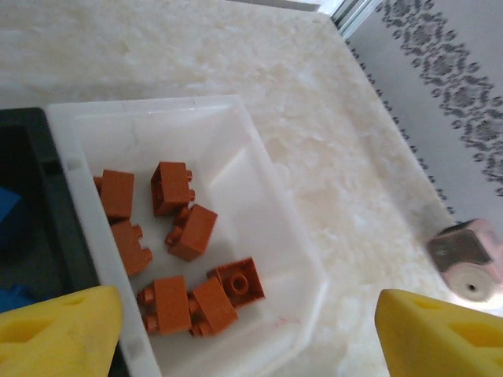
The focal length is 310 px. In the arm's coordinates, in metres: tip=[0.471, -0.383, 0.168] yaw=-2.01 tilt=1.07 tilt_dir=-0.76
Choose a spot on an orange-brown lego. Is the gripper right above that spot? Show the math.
Orange-brown lego: pixel (187, 239)
Where the gripper would land: (154, 334)
Offset right in the image ≈ 0.012 m
Offset up in the image ≈ 0.059 m
Image right, in the arm's axes = (cos(yaw), sin(yaw)) = (cos(-2.01), sin(-2.01)) = (-0.425, -0.905)
Image up, in the arm's axes = (-sin(yaw), cos(yaw)) = (0.905, -0.425)
Move = offset right * image right + offset up * image up = 0.012 * (-0.425, -0.905) + 0.059 * (0.905, -0.425) = (0.048, -0.036) m
New position = tip + move = (0.471, -0.383) + (0.048, -0.036) = (0.519, -0.419) m
Length of the move = sqrt(0.048^2 + (-0.036)^2) = 0.060 m
Lined up (within 0.02 m)? 0.060 >= 0.02, so no
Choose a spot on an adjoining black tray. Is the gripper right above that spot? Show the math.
Adjoining black tray: pixel (49, 261)
Where the gripper would land: (154, 334)
Offset right in the image ≈ -0.064 m
Offset up in the image ≈ 0.040 m
Image right, in the arm's axes = (cos(yaw), sin(yaw)) = (cos(-2.01), sin(-2.01)) = (-0.425, -0.905)
Image up, in the arm's axes = (-sin(yaw), cos(yaw)) = (0.905, -0.425)
Move = offset right * image right + offset up * image up = -0.064 * (-0.425, -0.905) + 0.040 * (0.905, -0.425) = (0.063, 0.041) m
New position = tip + move = (0.471, -0.383) + (0.063, 0.041) = (0.534, -0.342) m
Length of the move = sqrt(0.063^2 + 0.041^2) = 0.075 m
Lined up (within 0.02 m)? 0.075 >= 0.02, so no
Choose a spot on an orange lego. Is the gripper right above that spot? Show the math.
Orange lego: pixel (238, 278)
Where the gripper would land: (154, 334)
Offset right in the image ≈ 0.057 m
Offset up in the image ≈ 0.041 m
Image right, in the arm's axes = (cos(yaw), sin(yaw)) = (cos(-2.01), sin(-2.01)) = (-0.425, -0.905)
Image up, in the arm's axes = (-sin(yaw), cos(yaw)) = (0.905, -0.425)
Move = offset right * image right + offset up * image up = 0.057 * (-0.425, -0.905) + 0.041 * (0.905, -0.425) = (0.013, -0.069) m
New position = tip + move = (0.471, -0.383) + (0.013, -0.069) = (0.484, -0.452) m
Length of the move = sqrt(0.013^2 + (-0.069)^2) = 0.070 m
Lined up (within 0.02 m)? 0.070 >= 0.02, so no
